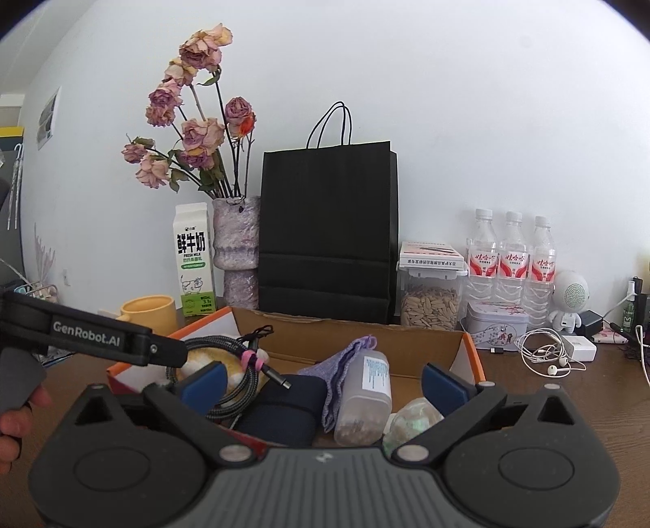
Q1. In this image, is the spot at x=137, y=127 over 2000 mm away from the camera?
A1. no

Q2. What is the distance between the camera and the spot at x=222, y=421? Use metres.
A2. It's 0.243 m away.

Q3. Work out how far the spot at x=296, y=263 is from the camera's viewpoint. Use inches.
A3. It's about 21.6 in away.

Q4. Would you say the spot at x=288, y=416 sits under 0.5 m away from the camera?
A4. yes

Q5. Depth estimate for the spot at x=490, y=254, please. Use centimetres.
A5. About 48.1 cm from the camera.

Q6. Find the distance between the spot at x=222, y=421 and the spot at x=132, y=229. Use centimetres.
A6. Approximately 89.7 cm.

